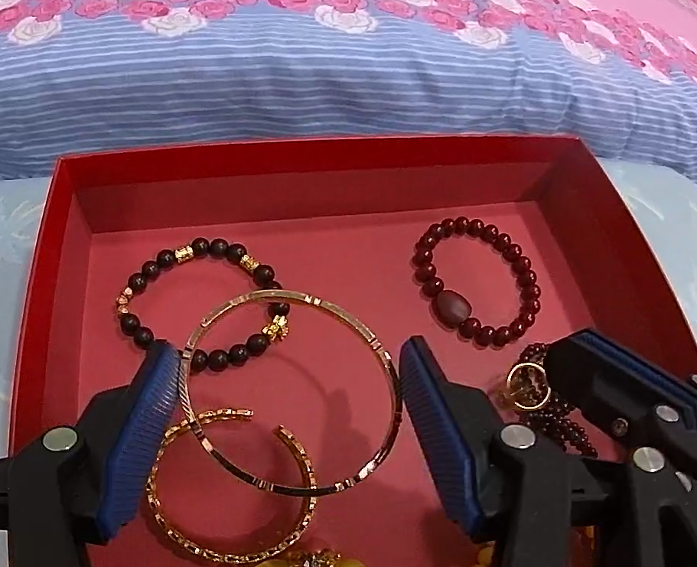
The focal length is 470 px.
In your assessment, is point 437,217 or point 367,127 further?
point 367,127

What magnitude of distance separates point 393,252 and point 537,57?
18.4 centimetres

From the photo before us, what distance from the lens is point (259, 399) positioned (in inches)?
6.72

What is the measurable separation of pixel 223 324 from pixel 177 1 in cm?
21.2

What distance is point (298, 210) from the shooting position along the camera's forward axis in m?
0.208

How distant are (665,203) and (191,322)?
0.309 metres

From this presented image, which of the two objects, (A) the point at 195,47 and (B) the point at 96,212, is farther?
(A) the point at 195,47

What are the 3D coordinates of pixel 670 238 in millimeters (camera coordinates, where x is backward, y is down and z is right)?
(-256, -21, 214)

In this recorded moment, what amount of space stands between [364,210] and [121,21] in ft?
0.606

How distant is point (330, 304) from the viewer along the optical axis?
191 mm

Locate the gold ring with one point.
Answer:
[525, 384]

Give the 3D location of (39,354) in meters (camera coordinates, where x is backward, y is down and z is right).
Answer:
(-0.127, 0.026, -0.097)

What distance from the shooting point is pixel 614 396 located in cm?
11.6

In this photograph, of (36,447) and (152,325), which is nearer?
(36,447)

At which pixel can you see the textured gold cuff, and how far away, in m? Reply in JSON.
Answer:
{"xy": [232, 491], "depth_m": 0.151}

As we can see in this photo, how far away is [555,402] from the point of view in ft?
0.595

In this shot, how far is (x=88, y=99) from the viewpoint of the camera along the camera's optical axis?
0.214 m

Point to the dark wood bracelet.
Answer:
[202,307]

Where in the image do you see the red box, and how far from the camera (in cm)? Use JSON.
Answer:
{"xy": [41, 307], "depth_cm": 13.2}

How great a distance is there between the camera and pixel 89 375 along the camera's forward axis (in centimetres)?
16.1

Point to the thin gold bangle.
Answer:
(294, 392)

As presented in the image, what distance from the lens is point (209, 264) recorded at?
194mm
